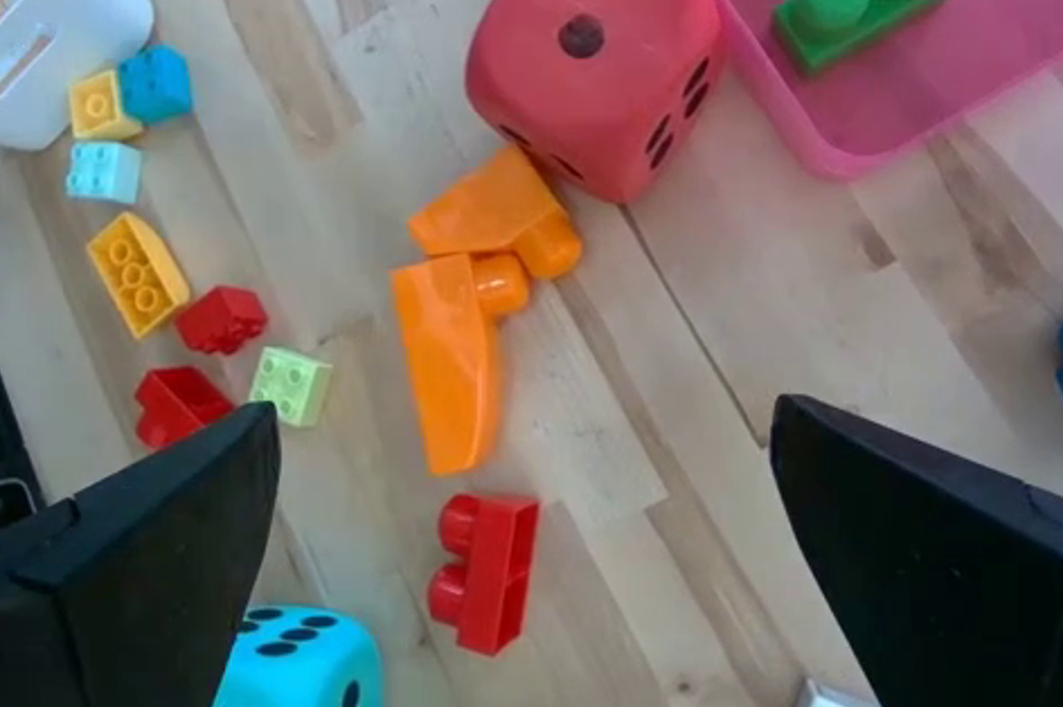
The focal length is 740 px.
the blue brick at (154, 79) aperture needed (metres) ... 0.035
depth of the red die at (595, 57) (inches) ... 10.6
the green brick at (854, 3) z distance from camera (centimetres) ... 28.2
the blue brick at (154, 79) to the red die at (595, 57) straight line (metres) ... 0.258
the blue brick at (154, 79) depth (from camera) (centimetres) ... 39.9
